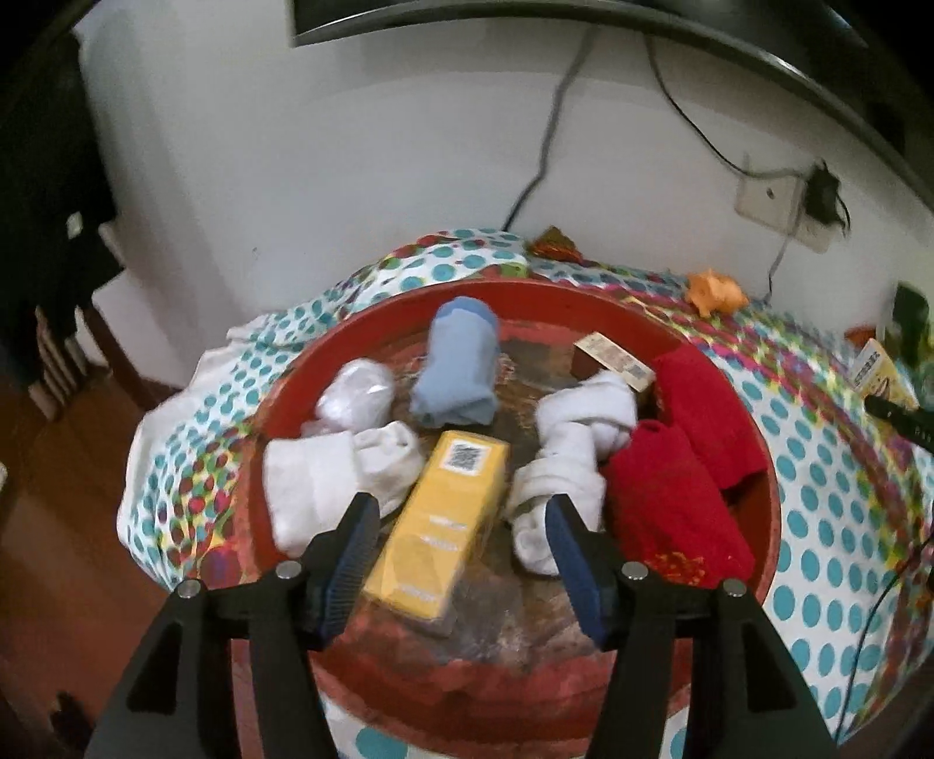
In the real world, how wide is the yellow box located at x=452, y=504?
1: 0.8 inches
2: 1.3 inches
Answer: 2: 1.3 inches
what is distance of the orange toy located at x=711, y=291 to the camera
1: 12.1 inches
2: 31.2 inches
3: 19.4 inches
Answer: 1: 12.1 inches
How far is the red tray located at x=517, y=683 located from the orange toy located at x=711, y=291?
1: 15.6 inches
2: 7.5 inches
Answer: 1: 15.6 inches
Tell me how far into the scene the red tray sits, measured from the camera.
1: 5.1 inches
2: 10.1 inches
3: 7.2 inches
4: 14.1 inches
Answer: 1: 5.1 inches
